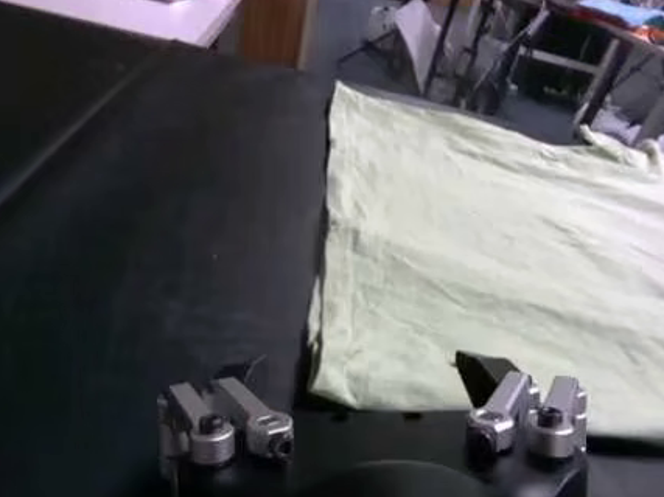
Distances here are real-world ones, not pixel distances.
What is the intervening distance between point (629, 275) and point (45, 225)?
41.8cm

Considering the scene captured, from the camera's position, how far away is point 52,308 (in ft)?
0.832

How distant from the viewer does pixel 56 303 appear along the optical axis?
0.256 m

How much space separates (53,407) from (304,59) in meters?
0.951

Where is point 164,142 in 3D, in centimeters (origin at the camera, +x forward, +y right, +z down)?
(40.7, -13.3, -8.5)

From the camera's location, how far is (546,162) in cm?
55.1

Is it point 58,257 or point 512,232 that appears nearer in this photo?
point 58,257

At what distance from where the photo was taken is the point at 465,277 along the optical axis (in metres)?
0.346

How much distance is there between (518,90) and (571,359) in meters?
3.875

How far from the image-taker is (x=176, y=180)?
369 mm

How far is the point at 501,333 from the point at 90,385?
22.7cm

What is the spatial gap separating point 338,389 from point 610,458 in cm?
14.5

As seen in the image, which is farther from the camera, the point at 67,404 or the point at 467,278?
the point at 467,278

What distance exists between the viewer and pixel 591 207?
1.598 feet

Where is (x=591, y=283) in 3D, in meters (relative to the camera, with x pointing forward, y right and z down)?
(0.380, 0.196, 0.026)

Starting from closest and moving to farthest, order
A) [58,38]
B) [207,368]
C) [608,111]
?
[207,368]
[58,38]
[608,111]

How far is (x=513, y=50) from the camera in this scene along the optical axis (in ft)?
7.009

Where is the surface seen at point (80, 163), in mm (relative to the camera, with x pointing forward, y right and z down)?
(360, -176, -59)

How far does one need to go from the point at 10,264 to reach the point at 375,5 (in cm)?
548.1

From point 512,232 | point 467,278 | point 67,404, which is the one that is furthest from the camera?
point 512,232

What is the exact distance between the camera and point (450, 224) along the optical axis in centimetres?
40.4

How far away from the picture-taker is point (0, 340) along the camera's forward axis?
0.762 feet

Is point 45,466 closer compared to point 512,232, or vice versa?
point 45,466
